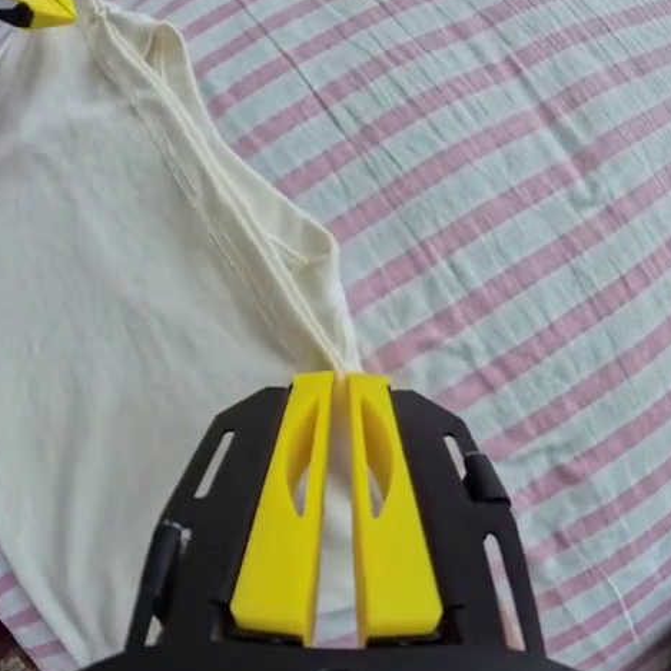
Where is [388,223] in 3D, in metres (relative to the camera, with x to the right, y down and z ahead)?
(0.026, -0.055, 0.193)

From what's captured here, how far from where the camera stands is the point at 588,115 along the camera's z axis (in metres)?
0.180

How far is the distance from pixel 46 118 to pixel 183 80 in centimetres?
10.7

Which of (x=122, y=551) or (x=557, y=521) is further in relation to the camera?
(x=122, y=551)

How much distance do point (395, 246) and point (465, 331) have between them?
0.053 metres

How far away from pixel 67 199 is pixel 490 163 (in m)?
0.240

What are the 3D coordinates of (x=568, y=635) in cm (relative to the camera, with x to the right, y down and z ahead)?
(14.1, 17.4, 17.0)

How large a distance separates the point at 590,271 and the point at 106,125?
28.1 centimetres

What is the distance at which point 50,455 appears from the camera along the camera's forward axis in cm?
21.1

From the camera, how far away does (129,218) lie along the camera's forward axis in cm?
20.2

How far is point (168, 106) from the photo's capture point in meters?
0.194

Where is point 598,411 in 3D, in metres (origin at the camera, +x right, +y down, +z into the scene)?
(0.134, 0.036, 0.176)

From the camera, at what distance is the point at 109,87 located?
20.1cm

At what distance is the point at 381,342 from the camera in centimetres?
19.2

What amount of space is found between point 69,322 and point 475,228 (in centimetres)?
23.1

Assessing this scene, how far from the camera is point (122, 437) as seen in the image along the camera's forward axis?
8.00 inches

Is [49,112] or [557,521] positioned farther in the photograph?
[49,112]

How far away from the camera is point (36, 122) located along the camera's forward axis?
210 millimetres

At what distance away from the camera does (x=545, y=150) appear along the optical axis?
0.602 ft

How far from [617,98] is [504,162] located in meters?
0.093

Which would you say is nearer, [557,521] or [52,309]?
[557,521]
